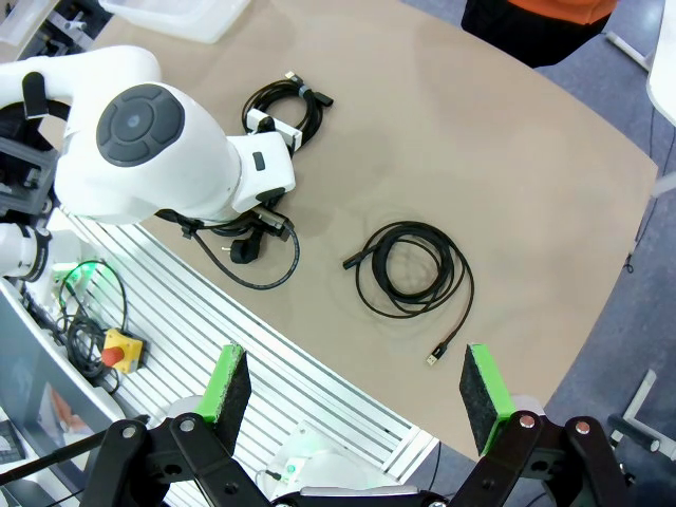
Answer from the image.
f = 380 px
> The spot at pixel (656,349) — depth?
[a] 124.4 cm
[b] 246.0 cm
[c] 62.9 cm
a
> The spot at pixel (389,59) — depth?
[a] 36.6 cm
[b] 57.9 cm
b
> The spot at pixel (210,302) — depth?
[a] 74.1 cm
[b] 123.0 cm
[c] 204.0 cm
a
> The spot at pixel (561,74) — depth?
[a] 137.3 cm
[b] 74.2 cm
a
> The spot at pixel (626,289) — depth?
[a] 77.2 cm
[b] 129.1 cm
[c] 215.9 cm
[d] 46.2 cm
b
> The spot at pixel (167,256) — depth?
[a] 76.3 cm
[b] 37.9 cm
a
